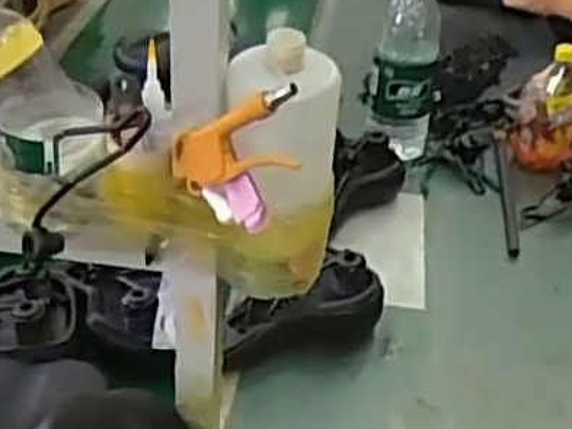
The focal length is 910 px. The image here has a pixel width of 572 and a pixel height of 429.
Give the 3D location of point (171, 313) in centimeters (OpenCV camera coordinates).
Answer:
(-11.3, 9.7, 88.5)

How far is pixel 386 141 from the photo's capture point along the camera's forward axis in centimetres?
140.5

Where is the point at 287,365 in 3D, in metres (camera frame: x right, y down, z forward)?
(0.000, 0.180, 1.085)

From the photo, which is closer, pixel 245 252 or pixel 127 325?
pixel 245 252

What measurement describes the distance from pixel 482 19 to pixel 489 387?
0.963 m

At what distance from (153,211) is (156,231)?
21mm

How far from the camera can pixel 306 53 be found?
2.398 feet

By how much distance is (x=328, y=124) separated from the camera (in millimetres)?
720

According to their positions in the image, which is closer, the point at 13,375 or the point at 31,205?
the point at 31,205

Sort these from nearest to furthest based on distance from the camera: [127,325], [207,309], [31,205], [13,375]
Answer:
[31,205] → [207,309] → [13,375] → [127,325]

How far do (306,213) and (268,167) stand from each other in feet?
0.231

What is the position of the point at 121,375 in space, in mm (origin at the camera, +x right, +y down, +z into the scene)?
(-179, 176, 975)

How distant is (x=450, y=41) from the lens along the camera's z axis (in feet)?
5.927

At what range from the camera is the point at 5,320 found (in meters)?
1.058

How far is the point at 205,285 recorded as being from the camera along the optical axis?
82.3 centimetres

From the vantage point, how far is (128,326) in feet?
3.456

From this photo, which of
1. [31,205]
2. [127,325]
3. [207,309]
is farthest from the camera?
[127,325]

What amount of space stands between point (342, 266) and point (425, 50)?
0.454 meters

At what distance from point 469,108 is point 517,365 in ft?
1.791

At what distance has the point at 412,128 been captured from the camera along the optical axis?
4.774ft

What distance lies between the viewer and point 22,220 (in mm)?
766

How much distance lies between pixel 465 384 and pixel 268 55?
0.535 meters
